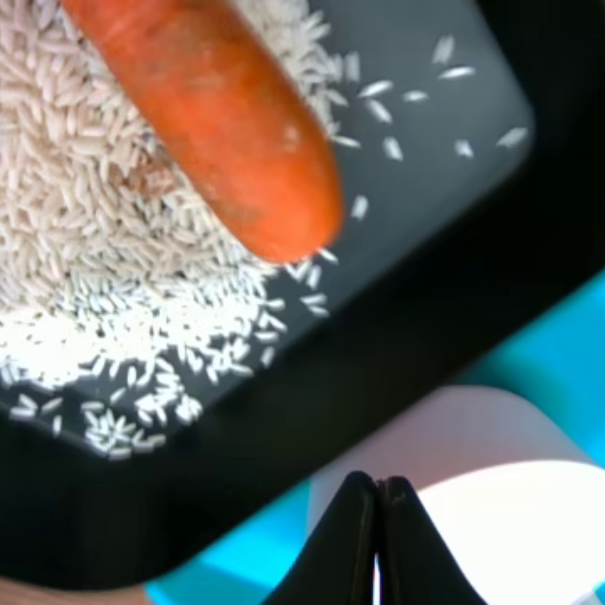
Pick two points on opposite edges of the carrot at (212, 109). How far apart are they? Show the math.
True size: about 2.6 cm
Endpoints: (165, 144), (276, 63)
Size in pixels = sqrt((276 - 165)^2 + (144 - 63)^2) = 137 px
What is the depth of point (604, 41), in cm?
9.9
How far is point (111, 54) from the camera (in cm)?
9.4
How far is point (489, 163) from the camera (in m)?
0.149
